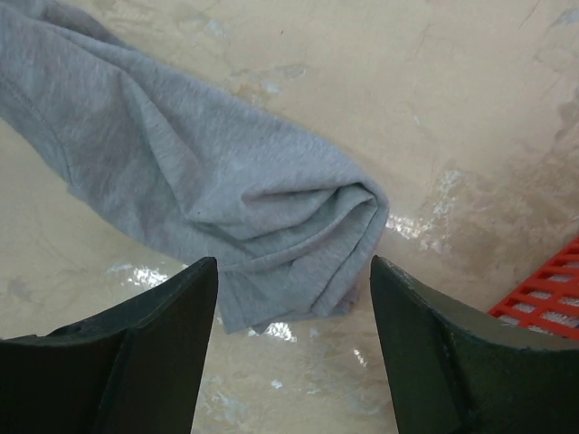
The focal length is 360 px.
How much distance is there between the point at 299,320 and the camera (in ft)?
0.99

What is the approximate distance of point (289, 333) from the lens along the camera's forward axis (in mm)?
300

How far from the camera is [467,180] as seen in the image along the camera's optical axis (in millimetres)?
301

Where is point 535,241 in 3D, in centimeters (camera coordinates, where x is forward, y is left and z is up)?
(29.7, -20.1, -1.6)

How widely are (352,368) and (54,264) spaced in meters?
0.27

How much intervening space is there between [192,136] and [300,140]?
0.08m

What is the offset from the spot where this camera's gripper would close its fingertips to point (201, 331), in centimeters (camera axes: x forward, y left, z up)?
(-2.6, 3.2, -2.0)

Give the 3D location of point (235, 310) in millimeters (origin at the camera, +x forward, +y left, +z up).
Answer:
(291, 50, -72)

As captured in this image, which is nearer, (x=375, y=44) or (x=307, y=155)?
(x=307, y=155)

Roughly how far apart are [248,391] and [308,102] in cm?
25.2

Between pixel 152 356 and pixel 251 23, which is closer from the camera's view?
pixel 152 356

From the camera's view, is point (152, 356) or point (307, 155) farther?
point (307, 155)

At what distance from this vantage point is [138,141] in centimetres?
23.2

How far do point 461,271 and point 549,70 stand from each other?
0.621 feet

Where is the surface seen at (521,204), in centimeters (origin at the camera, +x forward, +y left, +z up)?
(29.9, -19.1, 1.5)

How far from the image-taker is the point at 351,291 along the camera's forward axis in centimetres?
29.5

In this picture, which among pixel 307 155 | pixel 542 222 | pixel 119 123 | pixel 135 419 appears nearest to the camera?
pixel 135 419

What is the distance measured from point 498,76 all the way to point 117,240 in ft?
1.18

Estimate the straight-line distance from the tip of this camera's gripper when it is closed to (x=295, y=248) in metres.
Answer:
0.10

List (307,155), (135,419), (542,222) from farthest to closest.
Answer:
(542,222) → (307,155) → (135,419)

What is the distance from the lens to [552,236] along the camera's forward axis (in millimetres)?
297

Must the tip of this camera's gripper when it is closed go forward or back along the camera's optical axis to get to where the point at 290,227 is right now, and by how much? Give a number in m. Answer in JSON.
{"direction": "forward", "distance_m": 0.094}

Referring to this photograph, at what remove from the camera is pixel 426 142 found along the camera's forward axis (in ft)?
1.00

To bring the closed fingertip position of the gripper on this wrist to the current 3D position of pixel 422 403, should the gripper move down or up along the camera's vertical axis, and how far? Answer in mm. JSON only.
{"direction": "down", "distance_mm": 28}

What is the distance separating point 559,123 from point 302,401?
323mm

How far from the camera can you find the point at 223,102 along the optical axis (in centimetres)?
25.5

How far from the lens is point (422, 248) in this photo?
0.30m
